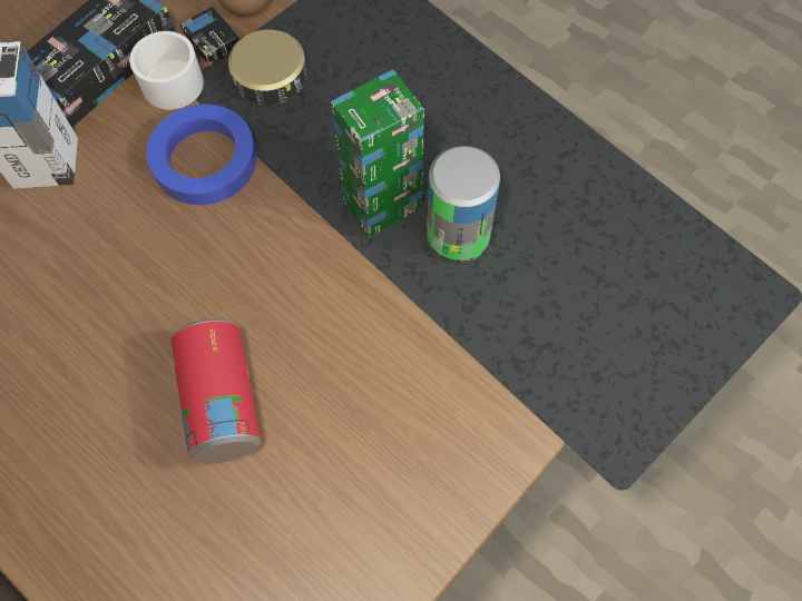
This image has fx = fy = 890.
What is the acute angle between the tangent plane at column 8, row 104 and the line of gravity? 0 degrees.
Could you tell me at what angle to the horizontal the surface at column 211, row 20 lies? 0 degrees.
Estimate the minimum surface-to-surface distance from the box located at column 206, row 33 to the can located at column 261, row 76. 13 mm.
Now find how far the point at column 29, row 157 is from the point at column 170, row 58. 207 mm.
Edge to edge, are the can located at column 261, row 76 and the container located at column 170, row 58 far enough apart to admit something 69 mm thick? No.
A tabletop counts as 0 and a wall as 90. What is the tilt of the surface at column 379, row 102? 0 degrees.
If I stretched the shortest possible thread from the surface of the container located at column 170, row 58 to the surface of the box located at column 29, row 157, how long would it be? 87 mm.
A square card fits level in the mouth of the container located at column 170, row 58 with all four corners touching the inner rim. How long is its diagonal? 61 mm.
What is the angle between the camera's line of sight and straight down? 24 degrees.
